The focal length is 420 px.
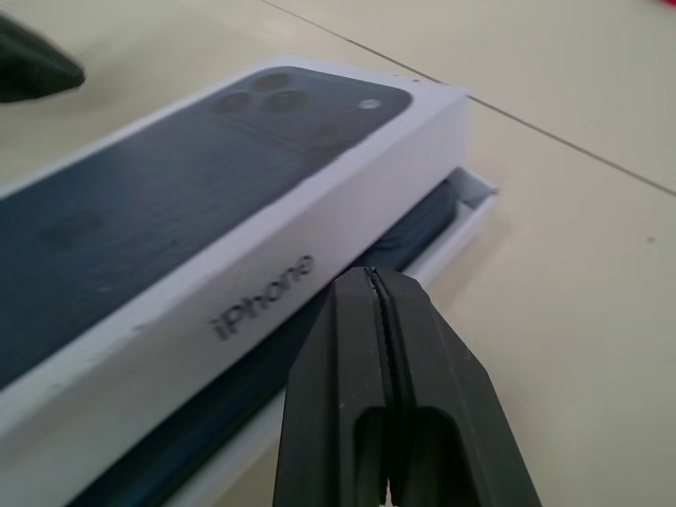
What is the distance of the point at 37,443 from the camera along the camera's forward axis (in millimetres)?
78

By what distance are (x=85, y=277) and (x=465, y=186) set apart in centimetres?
11.6

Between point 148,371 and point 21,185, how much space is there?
84 millimetres

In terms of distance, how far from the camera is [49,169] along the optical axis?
134 millimetres

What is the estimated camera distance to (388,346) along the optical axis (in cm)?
6.8

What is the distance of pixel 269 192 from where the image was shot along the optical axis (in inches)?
4.12

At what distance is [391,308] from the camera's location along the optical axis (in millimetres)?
74

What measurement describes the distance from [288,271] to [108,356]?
41mm

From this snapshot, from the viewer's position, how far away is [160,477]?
8.8 cm

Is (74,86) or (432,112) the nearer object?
(432,112)

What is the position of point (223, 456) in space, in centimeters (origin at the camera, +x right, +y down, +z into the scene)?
(-2.5, 4.7, 9.5)

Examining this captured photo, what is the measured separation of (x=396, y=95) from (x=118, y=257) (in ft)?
0.31

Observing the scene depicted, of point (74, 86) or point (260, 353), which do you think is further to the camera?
point (74, 86)

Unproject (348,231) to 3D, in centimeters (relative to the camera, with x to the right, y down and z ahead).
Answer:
(0.4, -0.6, 11.0)

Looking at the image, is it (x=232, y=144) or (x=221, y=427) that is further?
(x=232, y=144)

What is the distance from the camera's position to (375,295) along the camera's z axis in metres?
0.08

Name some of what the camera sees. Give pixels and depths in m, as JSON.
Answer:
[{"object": "box", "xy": [465, 210], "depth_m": 0.143}]

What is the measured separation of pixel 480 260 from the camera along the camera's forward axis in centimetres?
15.6
